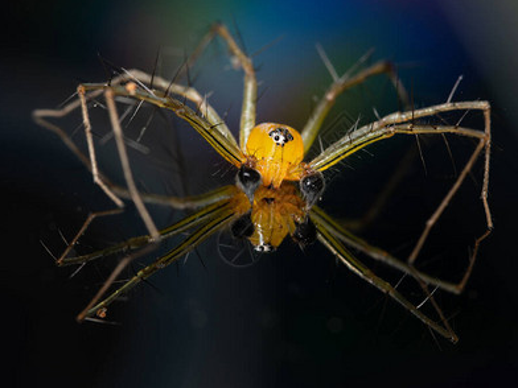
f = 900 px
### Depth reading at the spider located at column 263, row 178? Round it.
0.05 m.

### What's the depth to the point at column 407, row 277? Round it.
0.04 m.

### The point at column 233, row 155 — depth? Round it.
0.05 m.

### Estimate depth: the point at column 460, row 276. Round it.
0.04 m.

